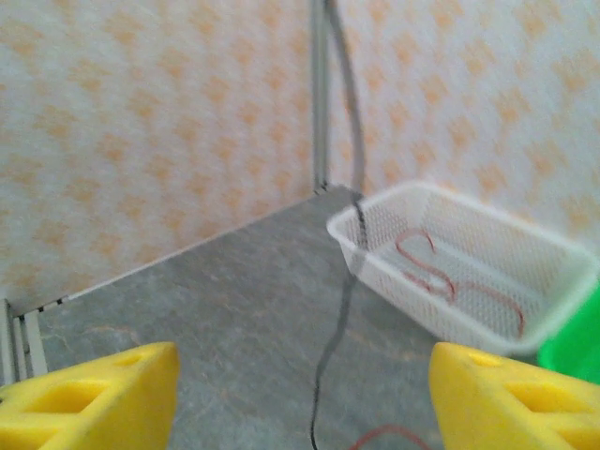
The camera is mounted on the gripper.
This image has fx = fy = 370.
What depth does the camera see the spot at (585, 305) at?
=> About 0.467 m.
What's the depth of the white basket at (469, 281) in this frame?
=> 0.636 m from the camera.
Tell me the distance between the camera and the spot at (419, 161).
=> Approximately 0.740 m.
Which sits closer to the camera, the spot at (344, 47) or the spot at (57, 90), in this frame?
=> The spot at (57, 90).
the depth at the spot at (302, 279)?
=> It's about 0.668 m away.
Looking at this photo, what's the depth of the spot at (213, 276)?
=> Looks like 0.685 m.
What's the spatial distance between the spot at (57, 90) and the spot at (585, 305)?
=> It comes to 0.820 m.
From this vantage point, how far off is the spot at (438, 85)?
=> 0.645 m, roughly.
